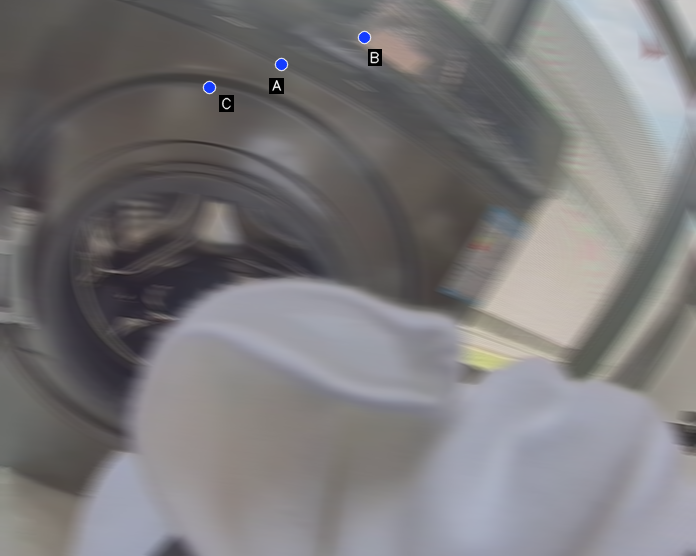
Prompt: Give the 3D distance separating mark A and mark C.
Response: 5.6 cm

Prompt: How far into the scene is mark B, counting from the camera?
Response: 20.5 cm

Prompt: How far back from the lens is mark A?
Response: 19.3 cm

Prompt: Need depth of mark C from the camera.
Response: 18.9 cm

